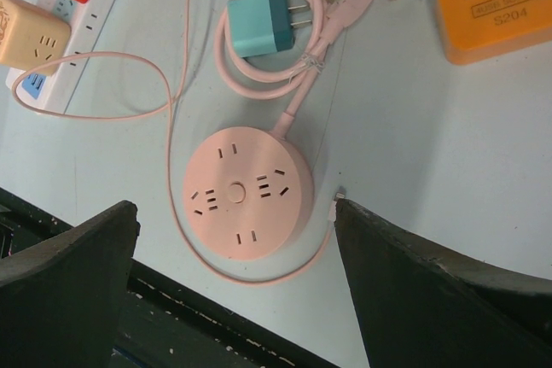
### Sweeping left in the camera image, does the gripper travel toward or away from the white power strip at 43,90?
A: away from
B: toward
B

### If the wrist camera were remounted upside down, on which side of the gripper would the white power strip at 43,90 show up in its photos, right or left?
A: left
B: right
B

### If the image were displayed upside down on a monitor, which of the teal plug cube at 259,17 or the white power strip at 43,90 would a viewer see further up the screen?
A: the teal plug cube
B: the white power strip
B

